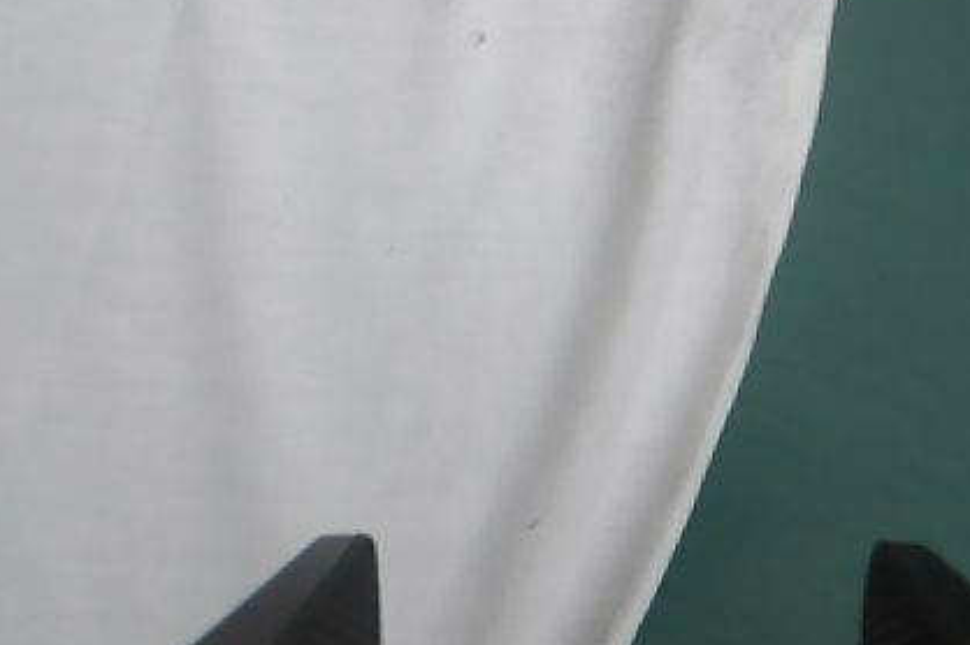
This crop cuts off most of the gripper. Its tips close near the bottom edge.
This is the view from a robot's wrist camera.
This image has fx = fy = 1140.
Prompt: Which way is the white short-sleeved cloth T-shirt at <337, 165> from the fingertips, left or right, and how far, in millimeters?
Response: 61 left

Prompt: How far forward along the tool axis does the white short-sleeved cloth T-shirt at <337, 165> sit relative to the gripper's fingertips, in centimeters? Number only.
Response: 14.3

